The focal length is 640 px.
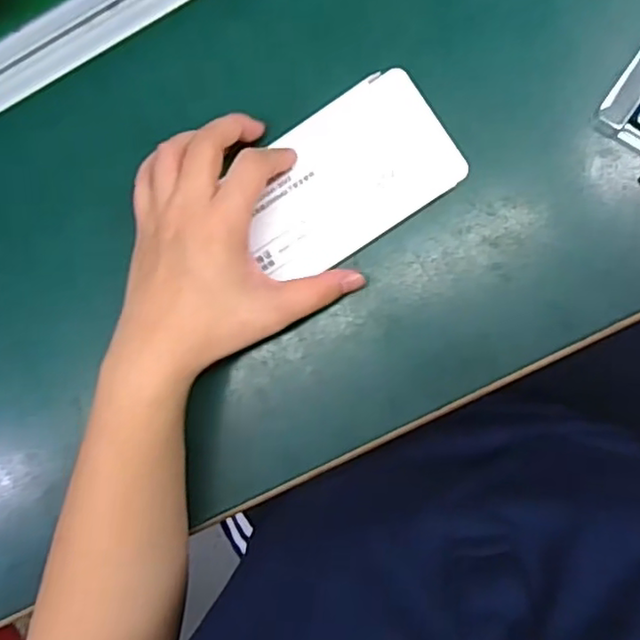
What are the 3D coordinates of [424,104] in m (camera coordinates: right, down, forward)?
(0.063, -0.129, 0.383)

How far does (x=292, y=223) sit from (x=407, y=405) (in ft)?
0.43

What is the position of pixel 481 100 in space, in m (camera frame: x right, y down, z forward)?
(0.096, -0.131, 0.379)

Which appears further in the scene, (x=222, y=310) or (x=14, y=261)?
(x=14, y=261)

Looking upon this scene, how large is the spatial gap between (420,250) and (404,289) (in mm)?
26

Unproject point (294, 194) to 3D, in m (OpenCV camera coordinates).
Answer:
(-0.015, -0.076, 0.383)

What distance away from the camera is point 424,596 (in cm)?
24.5

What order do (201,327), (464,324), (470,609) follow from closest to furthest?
1. (470,609)
2. (201,327)
3. (464,324)

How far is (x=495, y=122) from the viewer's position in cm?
37.9

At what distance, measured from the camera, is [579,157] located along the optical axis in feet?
1.22

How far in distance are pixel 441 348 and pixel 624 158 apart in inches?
5.98

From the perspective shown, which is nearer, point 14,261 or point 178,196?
point 178,196

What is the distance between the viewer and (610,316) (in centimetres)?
37.5

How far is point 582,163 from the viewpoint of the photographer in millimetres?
372

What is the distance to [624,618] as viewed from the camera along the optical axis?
22.1 centimetres

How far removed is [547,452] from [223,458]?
0.628 feet

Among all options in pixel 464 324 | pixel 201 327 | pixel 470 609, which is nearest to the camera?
pixel 470 609

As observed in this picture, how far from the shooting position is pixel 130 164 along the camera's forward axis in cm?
38.7

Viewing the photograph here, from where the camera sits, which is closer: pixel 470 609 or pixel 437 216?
pixel 470 609

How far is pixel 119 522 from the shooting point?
0.35 metres

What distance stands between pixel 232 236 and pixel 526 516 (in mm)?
200

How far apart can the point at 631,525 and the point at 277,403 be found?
210 millimetres

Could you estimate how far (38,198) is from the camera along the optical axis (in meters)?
0.40
